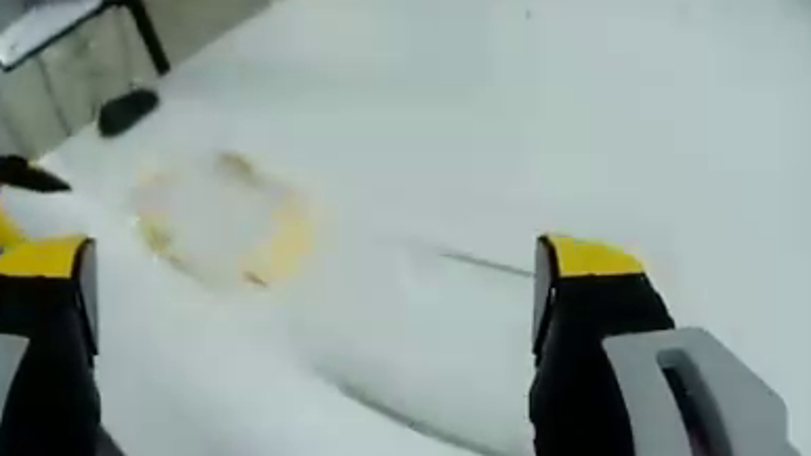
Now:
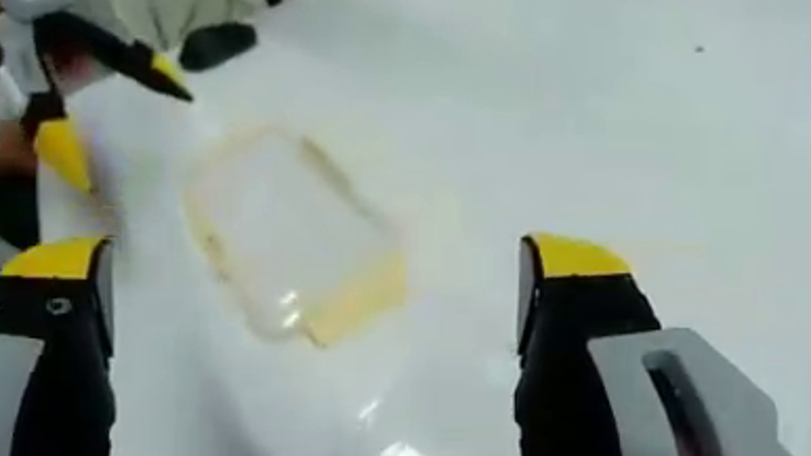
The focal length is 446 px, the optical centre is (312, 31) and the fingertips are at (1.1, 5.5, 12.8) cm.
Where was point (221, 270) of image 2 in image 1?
[173, 257]
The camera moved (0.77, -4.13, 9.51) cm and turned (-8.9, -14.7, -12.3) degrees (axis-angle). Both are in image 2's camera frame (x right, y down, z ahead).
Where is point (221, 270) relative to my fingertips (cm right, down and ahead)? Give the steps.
Match in image 1: (173, 257)
Lens distortion: large, but it mostly cancels out here
Without the rotation = (173, 257) rotated by (8.9, 14.7, 12.3) degrees = (263, 148)
Disparity in y = 148 - 270 = -122 px
Pixels from centre = 148 - 31 = 117 px
Depth = (focal length × move down - pixels from centre × move ahead) / disparity = (446 × (-4.13) - 117 × 9.51) / (-122) = (-1841.98 - 1112.67) / (-122) = -2954.65 / (-122) = 24.2 cm
Right of the camera ≈ -5.6 cm
Down from the camera ≈ 14.7 cm
From the fingertips = (right, down, depth) - fingertips = (-5.6, 14.7, 24.2) - (1.1, 5.5, 12.8) = (-6.7, 9.2, 11.4) cm
Would the fingertips close on that exact spot? no
